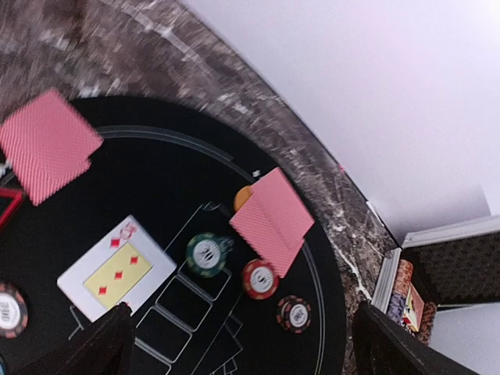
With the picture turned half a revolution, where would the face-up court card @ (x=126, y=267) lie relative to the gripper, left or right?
right
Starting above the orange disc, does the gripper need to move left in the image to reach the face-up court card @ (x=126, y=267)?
yes
